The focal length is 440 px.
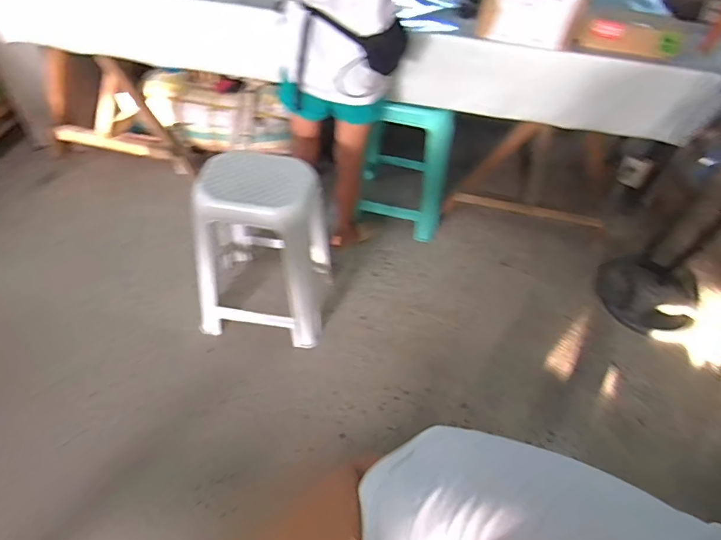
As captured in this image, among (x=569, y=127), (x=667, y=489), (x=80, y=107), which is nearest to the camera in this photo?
(x=667, y=489)

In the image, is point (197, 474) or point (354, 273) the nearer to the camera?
point (197, 474)

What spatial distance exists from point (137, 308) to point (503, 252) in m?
1.65

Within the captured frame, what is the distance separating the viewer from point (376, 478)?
0.30 meters

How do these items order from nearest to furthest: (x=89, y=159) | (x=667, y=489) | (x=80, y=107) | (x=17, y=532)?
(x=17, y=532)
(x=667, y=489)
(x=80, y=107)
(x=89, y=159)

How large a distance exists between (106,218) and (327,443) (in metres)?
1.77

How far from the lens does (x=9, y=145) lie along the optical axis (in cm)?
230.2

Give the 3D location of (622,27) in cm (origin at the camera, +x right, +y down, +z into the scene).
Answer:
(82.1, -75.8, 138.9)

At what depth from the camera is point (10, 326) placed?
1.67m

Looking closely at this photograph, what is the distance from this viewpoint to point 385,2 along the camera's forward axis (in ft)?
3.92

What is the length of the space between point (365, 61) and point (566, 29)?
626 millimetres

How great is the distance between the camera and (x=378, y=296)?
1.85m

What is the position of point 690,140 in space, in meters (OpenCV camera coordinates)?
(1.275, -0.501, 1.712)

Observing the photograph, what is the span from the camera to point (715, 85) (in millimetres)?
1427

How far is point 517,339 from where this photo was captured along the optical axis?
1.75 m

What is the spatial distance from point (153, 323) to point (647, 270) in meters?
2.20

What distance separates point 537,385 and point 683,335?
2.730ft

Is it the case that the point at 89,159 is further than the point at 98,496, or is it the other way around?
the point at 89,159

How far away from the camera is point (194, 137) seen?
2151 mm

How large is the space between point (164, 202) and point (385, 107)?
143.9 cm

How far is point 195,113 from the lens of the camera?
6.800ft

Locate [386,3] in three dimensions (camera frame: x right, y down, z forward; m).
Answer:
(0.070, -0.716, 1.197)

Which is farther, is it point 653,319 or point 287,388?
point 653,319
